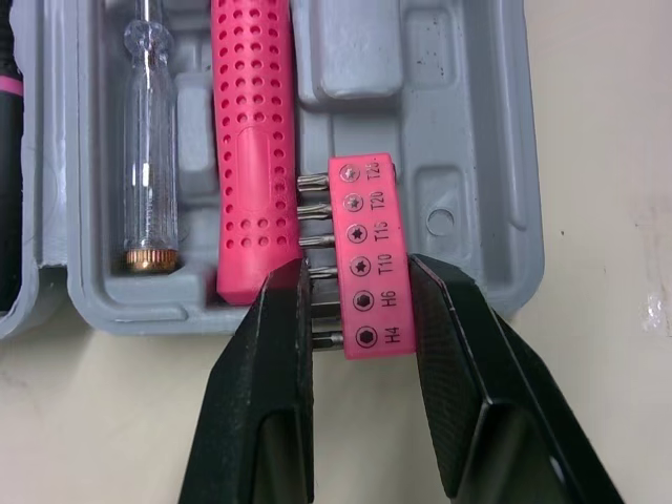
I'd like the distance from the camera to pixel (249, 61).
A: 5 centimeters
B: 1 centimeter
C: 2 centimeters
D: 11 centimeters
D
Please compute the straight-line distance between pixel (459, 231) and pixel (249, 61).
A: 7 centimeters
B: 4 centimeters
A
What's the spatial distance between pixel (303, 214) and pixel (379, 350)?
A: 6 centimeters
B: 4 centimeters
B
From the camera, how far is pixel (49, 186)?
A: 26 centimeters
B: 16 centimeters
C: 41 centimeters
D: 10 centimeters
D
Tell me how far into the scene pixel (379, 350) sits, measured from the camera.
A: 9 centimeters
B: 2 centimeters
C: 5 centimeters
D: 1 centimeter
A
